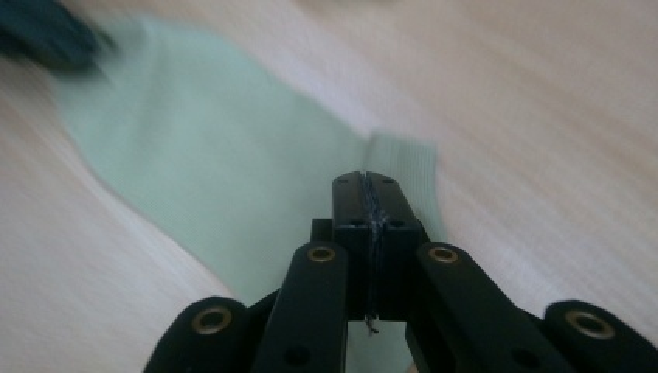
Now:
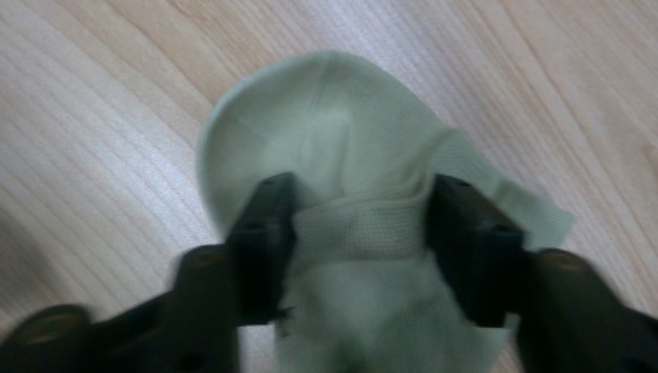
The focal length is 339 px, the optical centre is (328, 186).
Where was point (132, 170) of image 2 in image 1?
out of view
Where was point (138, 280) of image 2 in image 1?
out of view
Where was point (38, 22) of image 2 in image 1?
out of view
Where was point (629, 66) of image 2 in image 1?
out of view
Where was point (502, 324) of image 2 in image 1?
on the gripper
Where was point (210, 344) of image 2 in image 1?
on the gripper
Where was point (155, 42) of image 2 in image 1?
out of view
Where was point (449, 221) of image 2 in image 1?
on the gripper
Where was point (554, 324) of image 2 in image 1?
on the gripper
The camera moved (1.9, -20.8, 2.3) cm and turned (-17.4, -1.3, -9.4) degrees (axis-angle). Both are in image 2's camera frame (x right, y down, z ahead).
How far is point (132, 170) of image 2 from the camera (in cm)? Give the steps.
Same point in image 1: out of view, so can't triangulate
Depth by eye ≈ 10.8 cm
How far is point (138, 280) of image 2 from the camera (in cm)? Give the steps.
Same point in image 1: out of view, so can't triangulate
Depth by eye ≈ 10.9 cm
